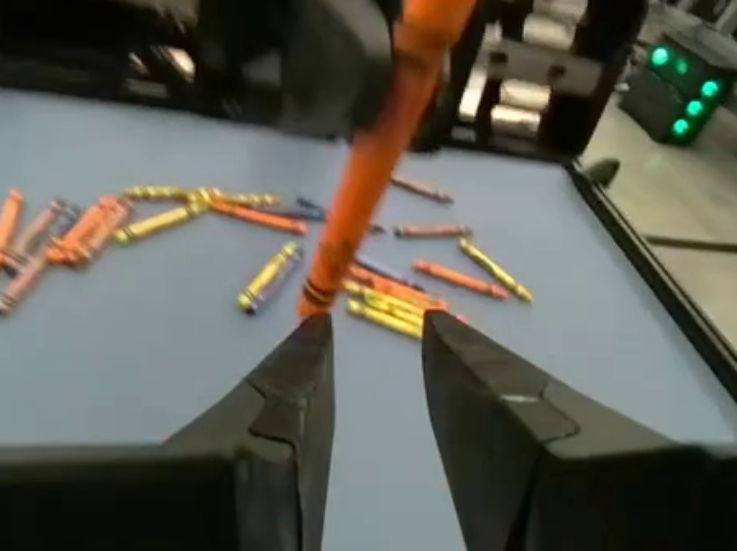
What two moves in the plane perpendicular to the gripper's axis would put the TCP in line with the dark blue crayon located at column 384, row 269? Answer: 4.6 cm to the right / 13.1 cm down.
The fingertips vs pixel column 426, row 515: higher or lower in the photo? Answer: Higher.
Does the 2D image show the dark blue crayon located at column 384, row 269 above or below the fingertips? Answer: Above.
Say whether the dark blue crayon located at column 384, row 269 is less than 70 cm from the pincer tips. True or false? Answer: True.
